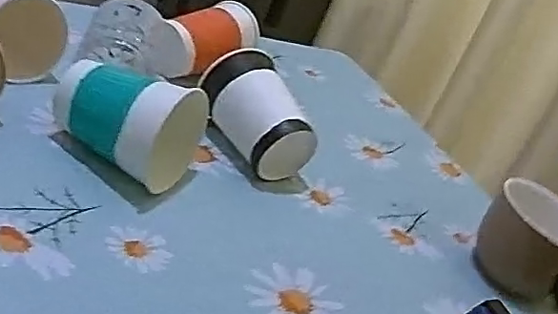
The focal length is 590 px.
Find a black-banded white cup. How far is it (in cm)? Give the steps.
Position in the image: (256, 112)
Endpoints: (222, 57), (294, 173)
Size in pixels = sqrt((294 - 222)^2 + (173 - 57)^2) = 137 px
Real size: about 11.0 cm
Depth = focal length * real size / size in pixels = 590 * 11.0 / 137 = 47.4 cm
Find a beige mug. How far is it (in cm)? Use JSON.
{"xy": [531, 237], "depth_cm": 41.5}
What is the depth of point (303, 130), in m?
0.447
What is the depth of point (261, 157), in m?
0.443
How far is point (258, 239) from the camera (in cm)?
40.1
